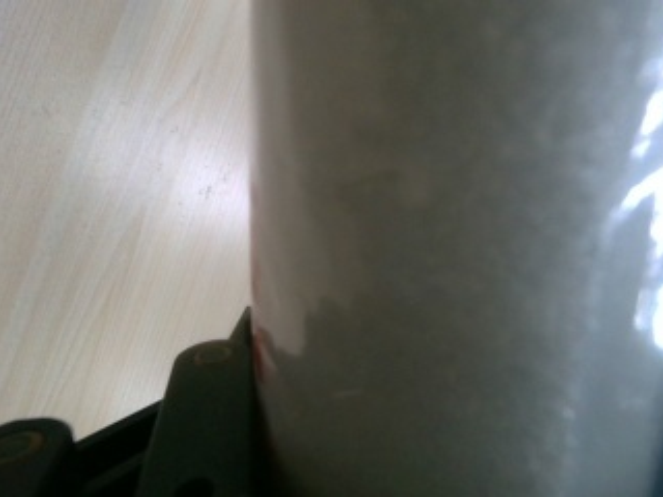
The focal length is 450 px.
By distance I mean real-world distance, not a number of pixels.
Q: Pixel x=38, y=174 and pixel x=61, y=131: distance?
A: 2.0 centimeters
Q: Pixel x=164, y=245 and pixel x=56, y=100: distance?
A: 13.6 centimeters
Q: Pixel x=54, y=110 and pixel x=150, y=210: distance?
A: 9.8 centimeters
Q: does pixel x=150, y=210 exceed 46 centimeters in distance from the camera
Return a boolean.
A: False
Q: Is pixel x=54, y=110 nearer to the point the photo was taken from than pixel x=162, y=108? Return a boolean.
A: True
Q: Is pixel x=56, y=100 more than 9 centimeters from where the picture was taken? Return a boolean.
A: True
